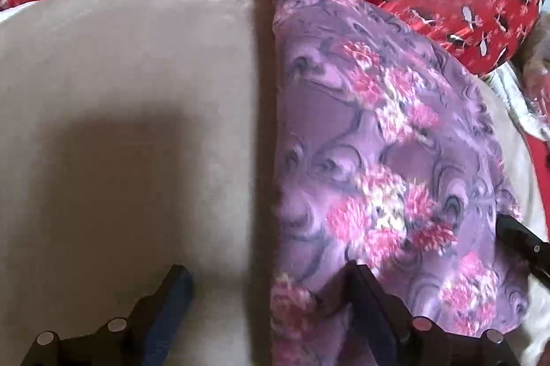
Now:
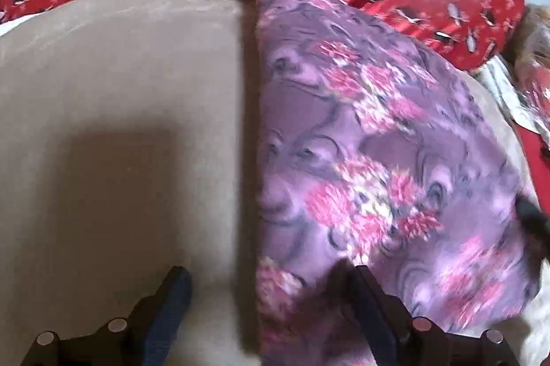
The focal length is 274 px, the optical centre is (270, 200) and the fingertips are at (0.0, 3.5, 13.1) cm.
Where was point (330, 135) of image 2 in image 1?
[353, 144]
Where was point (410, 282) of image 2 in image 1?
[421, 297]
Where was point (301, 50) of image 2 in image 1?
[324, 49]
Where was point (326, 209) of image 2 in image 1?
[345, 225]
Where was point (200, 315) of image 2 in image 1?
[204, 321]
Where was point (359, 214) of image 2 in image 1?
[374, 229]
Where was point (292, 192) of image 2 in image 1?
[313, 205]
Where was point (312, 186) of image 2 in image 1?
[333, 200]
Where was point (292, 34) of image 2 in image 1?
[312, 31]
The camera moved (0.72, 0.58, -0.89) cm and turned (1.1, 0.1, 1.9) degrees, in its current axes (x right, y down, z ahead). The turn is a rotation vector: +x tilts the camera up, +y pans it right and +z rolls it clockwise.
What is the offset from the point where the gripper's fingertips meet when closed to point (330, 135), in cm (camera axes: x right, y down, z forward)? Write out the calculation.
In image 1: (353, 144)
Lens distortion: too large to triangulate
Depth by eye ≈ 13.2 cm
Right of the camera = (x − centre x) × depth / focal length = (330 − 270) × 13.2 / 274 = 2.9 cm
Down from the camera = (y − centre y) × depth / focal length = (135 − 200) × 13.2 / 274 = -3.1 cm
Offset = (right, down, depth) − fingertips = (2.9, -3.1, 13.2) − (0.0, 3.5, 13.1) = (2.9, -6.6, 0.1) cm
Between the fingers? no
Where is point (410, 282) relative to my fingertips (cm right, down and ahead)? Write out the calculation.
In image 1: (421, 297)
Lens distortion: too large to triangulate
Depth by eye ≈ 12.2 cm
Right of the camera ≈ 7.2 cm
Down from the camera ≈ 4.2 cm
Offset = (right, down, depth) − fingertips = (7.2, 4.2, 12.2) − (0.0, 3.5, 13.1) = (7.2, 0.7, -0.9) cm
Between the fingers? no
